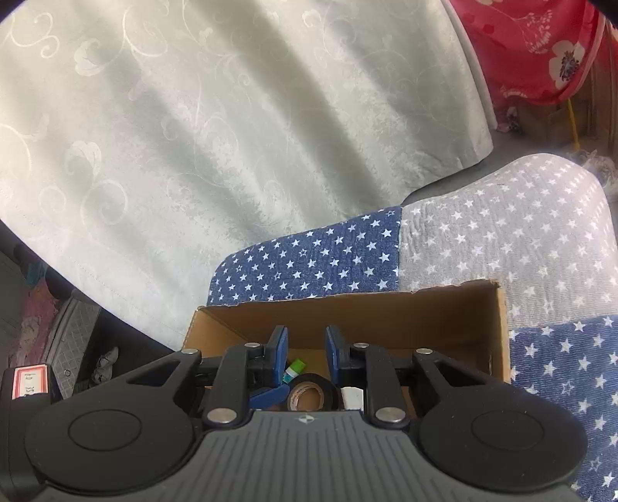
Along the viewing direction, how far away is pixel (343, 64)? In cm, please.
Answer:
65.8
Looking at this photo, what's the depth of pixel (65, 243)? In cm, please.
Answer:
28.6
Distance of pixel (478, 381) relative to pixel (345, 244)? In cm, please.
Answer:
35.6
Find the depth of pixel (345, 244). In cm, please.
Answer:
41.6
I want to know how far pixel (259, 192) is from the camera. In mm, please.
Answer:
594
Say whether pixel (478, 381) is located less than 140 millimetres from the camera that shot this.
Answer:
Yes.
